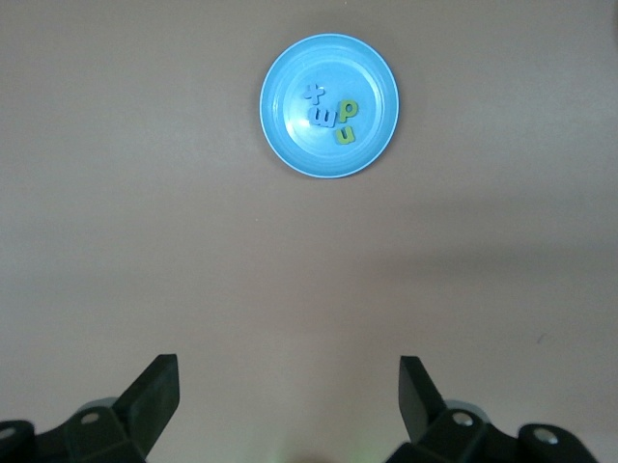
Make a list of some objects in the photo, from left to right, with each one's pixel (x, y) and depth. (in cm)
blue letter: [313, 92], 54.8 cm
blue letter: [319, 117], 55.1 cm
blue plate: [329, 102], 55.0 cm
green letter: [345, 136], 55.7 cm
green letter: [349, 108], 54.9 cm

